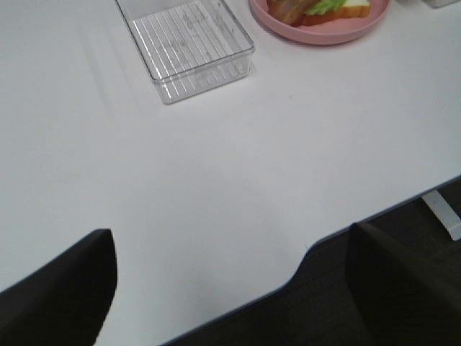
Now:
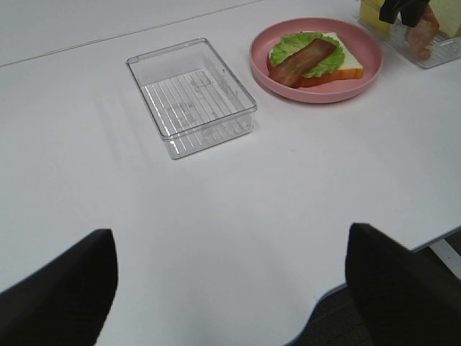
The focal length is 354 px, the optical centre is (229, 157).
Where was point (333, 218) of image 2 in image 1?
[328, 168]
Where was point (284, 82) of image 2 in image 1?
[284, 20]
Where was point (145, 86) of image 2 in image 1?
[133, 21]
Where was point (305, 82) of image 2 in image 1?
[306, 20]
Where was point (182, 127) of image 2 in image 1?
[174, 70]
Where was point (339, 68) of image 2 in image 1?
[344, 4]
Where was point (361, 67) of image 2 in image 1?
[367, 4]
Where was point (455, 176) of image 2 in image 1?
[455, 126]
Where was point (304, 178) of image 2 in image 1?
[301, 126]
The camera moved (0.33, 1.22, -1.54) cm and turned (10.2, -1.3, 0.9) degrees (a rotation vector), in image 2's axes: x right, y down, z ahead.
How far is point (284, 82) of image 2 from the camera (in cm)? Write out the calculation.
Same point in image 1: (284, 20)
Lens distortion: small
Without the rotation = (284, 20) rotated by (-10.2, 1.3, -0.9) degrees = (288, 87)
Shift in y = 87 − 82 = 5 px, too small to triangulate
Depth by eye ≈ 53.2 cm
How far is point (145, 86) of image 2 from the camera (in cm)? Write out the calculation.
Same point in image 1: (133, 21)
Lens distortion: small
Without the rotation = (133, 21) rotated by (-10.2, 1.3, -0.9) degrees = (145, 91)
Shift in y = 91 − 86 = 5 px, too small to triangulate
Depth by eye ≈ 57.3 cm
